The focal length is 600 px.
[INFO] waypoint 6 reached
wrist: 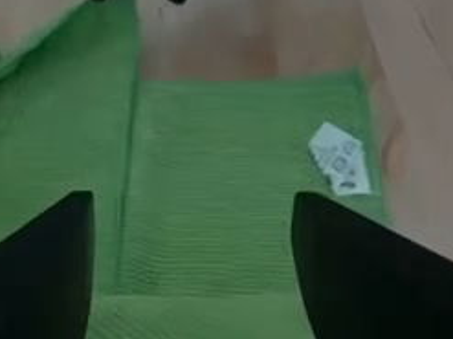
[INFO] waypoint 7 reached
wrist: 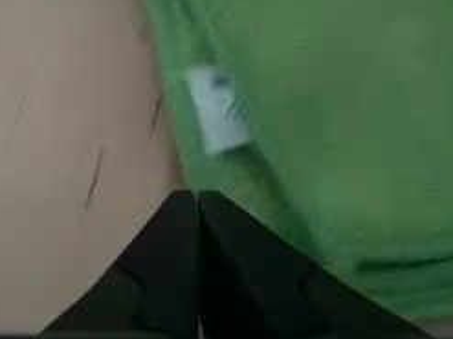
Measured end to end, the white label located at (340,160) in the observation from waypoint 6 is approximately 33 mm.
